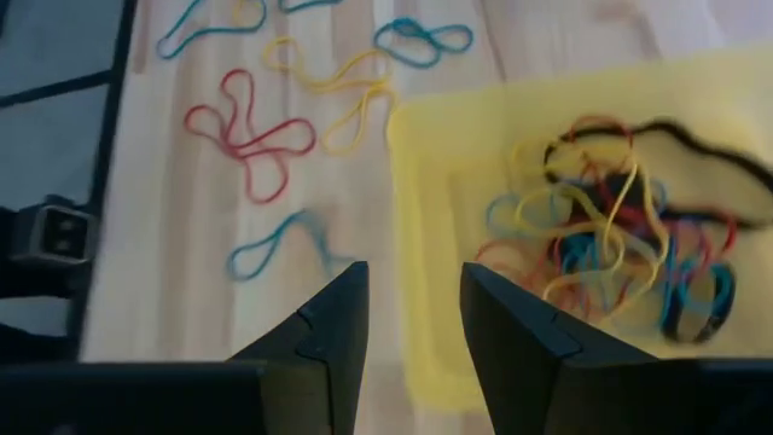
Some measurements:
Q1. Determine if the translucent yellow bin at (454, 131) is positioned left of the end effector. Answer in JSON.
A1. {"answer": false}

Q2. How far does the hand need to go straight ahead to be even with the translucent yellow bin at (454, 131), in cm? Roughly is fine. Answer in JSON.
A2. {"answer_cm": 19}

